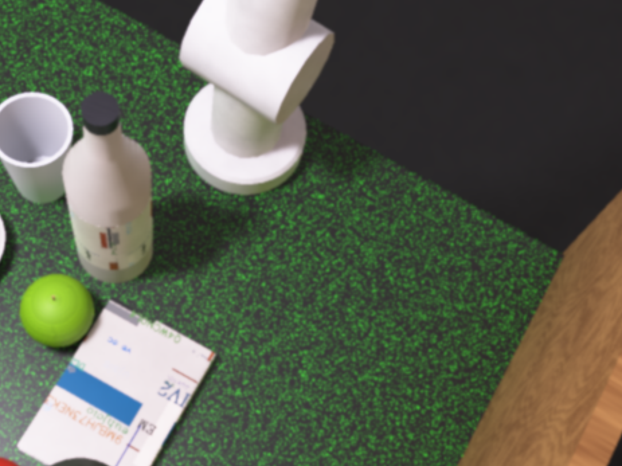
In camera coordinates, the cup seen at <32, 141> has a depth of 1139 millimeters.
Point <300, 14> and point <390, 12> differ in depth, and the closer of them is point <300, 14>.
Seen from the camera, the book seen at <118, 395> lies at a depth of 1072 millimeters.
In this image, the depth of point <445, 194> is roughly 1212 millimeters.
Point <225, 141> and the book seen at <118, 395> sit about 275 millimeters from each other.
